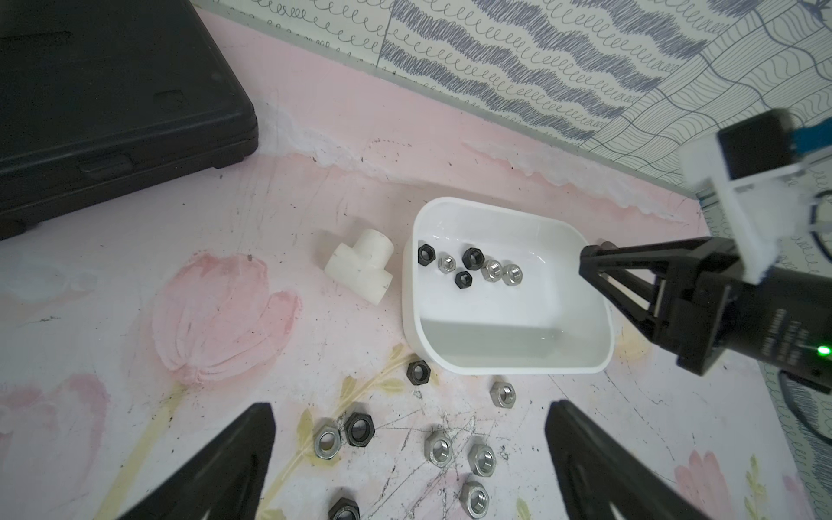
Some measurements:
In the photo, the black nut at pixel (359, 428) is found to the left of the gripper.
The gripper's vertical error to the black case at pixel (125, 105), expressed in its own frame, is 83 millimeters up.
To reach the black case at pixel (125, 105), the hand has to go left.
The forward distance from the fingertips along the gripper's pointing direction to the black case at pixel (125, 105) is 191 millimeters.
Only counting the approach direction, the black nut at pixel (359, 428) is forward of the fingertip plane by 101 millimeters.
